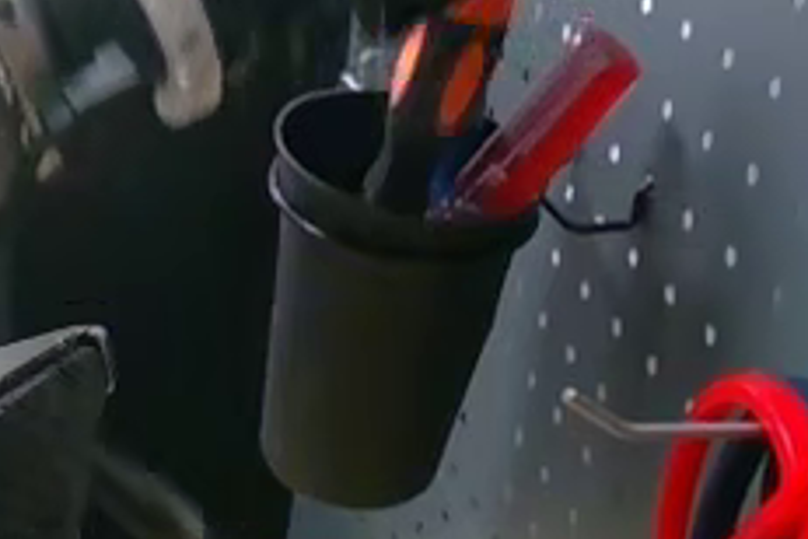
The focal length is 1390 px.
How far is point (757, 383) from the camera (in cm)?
29.3
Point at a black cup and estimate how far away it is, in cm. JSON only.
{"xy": [386, 299], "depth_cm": 40.8}
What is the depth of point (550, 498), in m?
0.47
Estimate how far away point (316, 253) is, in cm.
40.6
